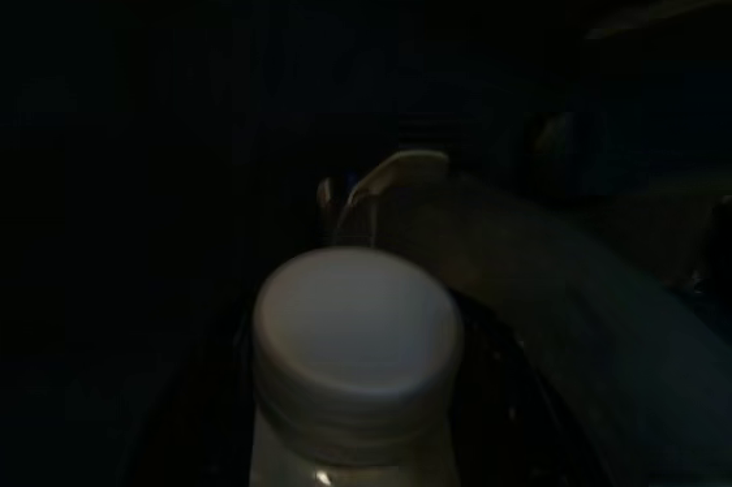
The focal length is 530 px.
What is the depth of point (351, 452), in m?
0.084
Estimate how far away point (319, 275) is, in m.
0.097
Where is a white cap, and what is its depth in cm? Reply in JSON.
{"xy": [360, 332], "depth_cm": 8.6}
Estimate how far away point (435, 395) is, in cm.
8.2
